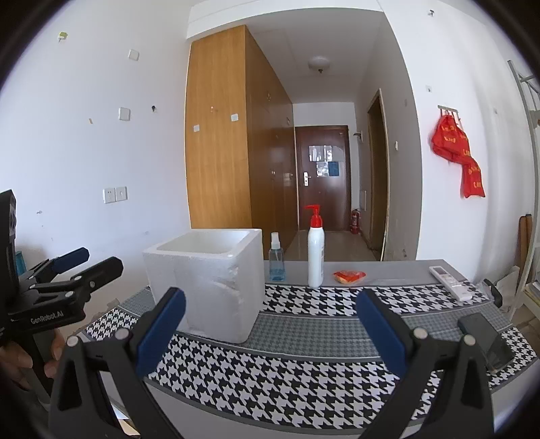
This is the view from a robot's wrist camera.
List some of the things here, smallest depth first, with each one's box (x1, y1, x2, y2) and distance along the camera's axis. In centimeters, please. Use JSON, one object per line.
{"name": "white foam box", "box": [143, 229, 265, 343], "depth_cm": 28.0}
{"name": "white pump bottle", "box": [305, 205, 325, 288], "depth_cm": 46.6}
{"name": "red snack packet", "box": [333, 270, 366, 284], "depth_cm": 49.0}
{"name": "clear blue spray bottle", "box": [269, 232, 285, 282], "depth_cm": 53.6}
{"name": "wooden wardrobe", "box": [185, 26, 297, 257], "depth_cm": 151.8}
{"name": "round ceiling light", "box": [308, 56, 330, 74], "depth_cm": 194.1}
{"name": "brown door", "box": [368, 92, 388, 260], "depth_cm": 230.7}
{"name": "red fire extinguisher", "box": [350, 209, 360, 234], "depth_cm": 359.2}
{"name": "brown door", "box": [295, 126, 351, 231], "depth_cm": 375.5}

